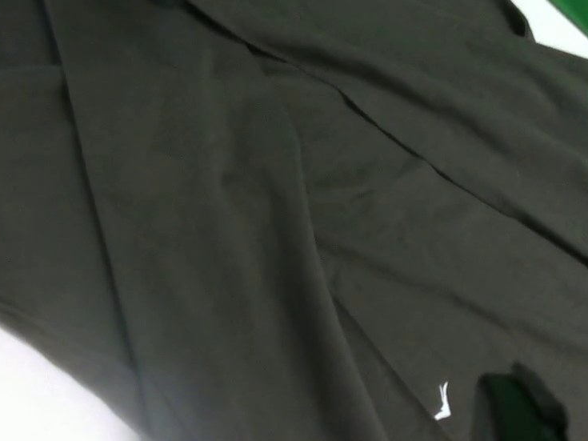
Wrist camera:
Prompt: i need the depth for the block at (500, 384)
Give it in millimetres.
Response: Not found.

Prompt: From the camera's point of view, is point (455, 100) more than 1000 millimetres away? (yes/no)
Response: No.

